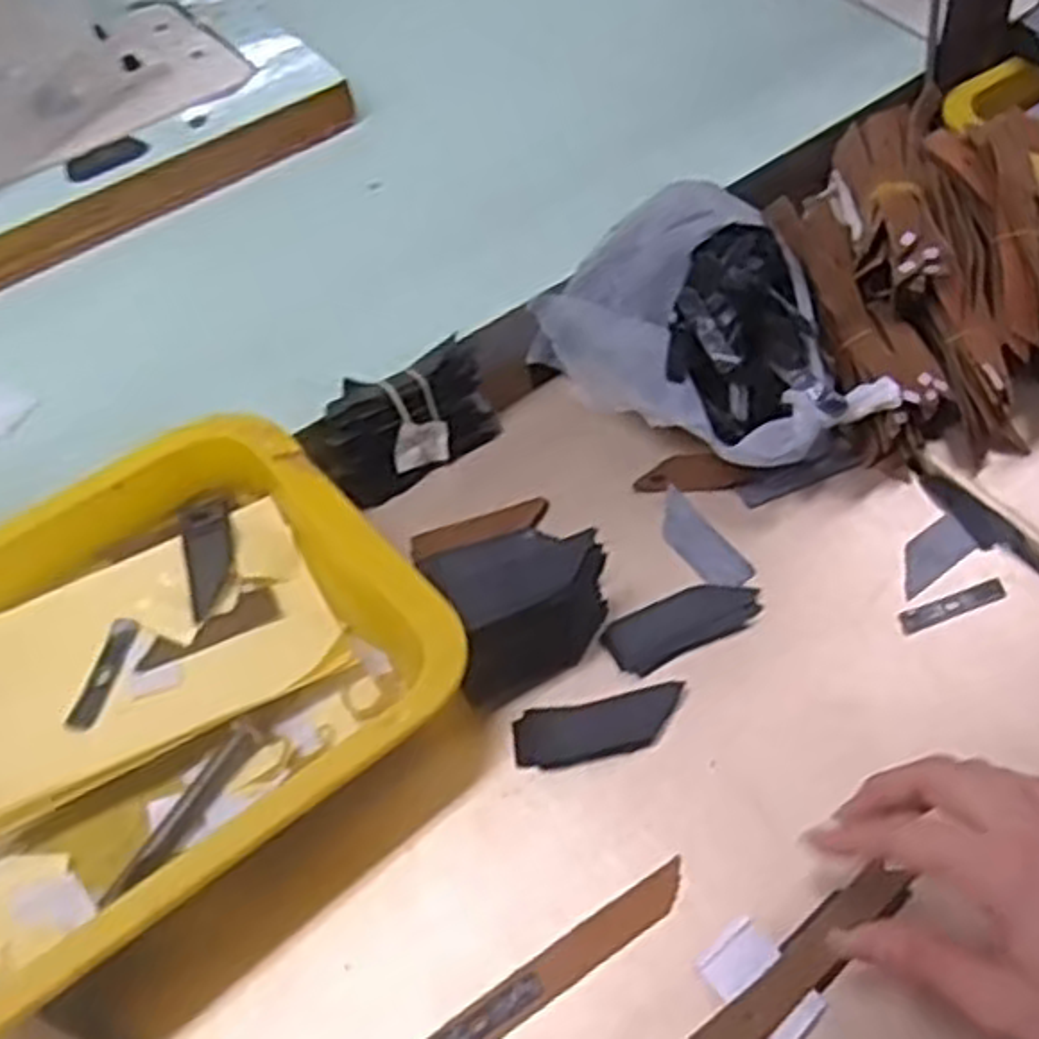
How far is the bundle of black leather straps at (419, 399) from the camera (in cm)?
55.5
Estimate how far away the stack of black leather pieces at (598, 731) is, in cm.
47.9
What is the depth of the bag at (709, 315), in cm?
55.0
